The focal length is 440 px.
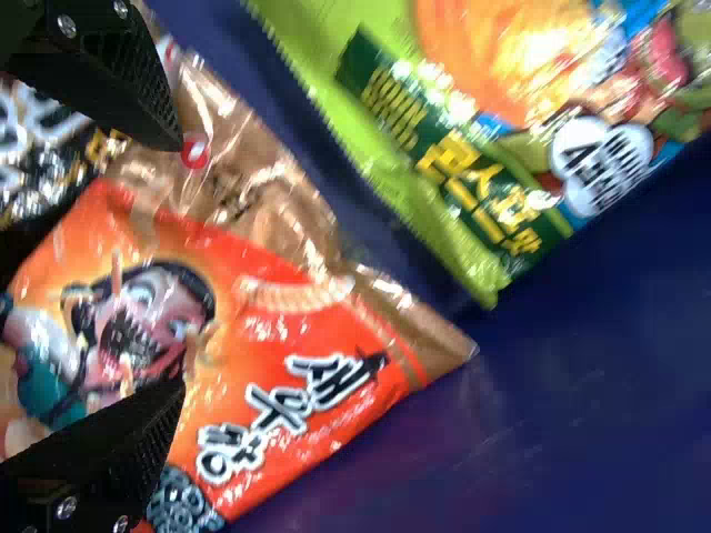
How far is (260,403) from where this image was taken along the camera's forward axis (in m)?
0.194

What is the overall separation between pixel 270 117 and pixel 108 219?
100mm

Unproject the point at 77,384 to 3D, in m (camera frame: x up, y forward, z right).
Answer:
(-0.051, 0.184, -0.120)

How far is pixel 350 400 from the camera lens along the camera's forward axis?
0.201 meters

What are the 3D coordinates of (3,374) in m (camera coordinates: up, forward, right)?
(-0.047, 0.183, -0.150)

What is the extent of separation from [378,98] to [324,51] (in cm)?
3.2

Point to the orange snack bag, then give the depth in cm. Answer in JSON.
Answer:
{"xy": [317, 383], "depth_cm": 19.5}

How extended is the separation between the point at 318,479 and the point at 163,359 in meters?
0.091

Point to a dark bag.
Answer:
(39, 146)

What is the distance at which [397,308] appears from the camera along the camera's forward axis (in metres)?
0.200

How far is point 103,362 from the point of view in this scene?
0.184 m

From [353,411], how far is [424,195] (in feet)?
0.356

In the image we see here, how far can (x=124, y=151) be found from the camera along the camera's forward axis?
182 millimetres

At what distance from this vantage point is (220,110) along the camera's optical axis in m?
0.184

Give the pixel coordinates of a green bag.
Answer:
[478, 146]

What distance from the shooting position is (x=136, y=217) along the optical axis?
0.181 meters

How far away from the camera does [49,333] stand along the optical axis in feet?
0.595
